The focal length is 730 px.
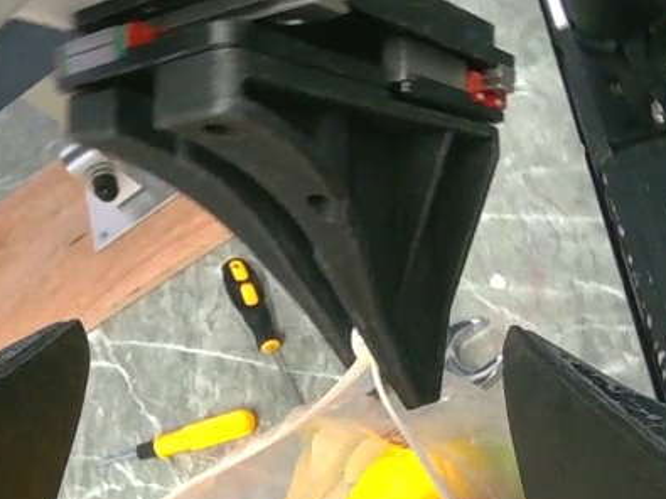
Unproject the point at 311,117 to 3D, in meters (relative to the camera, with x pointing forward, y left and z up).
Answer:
(0.151, 0.005, 0.027)

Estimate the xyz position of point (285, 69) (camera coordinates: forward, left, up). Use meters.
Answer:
(0.138, 0.009, 0.034)

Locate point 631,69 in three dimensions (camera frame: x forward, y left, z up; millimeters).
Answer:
(478, -195, 117)

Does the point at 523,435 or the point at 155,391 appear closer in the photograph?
the point at 523,435

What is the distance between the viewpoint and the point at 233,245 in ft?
1.968

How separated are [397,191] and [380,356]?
4.5cm

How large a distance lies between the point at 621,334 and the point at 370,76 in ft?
1.050

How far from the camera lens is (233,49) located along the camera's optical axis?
0.429ft

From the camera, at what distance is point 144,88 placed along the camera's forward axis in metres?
0.154

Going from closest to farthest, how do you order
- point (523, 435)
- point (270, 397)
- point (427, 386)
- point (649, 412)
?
point (649, 412) → point (523, 435) → point (427, 386) → point (270, 397)

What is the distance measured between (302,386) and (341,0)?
1.331ft

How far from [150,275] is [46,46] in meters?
0.301

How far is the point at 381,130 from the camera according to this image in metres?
0.175

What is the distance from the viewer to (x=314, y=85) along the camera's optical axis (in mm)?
143

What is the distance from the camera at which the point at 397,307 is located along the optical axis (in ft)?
0.626

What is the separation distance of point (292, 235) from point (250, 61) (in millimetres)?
66

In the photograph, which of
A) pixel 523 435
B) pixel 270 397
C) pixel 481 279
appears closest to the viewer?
pixel 523 435

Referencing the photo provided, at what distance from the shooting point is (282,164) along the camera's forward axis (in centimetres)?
15.2

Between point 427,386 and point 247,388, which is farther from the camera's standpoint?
point 247,388

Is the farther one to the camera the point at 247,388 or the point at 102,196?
the point at 102,196

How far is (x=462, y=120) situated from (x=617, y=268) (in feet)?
0.965

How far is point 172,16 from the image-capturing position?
0.478 feet

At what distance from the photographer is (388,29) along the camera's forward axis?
15.8 cm
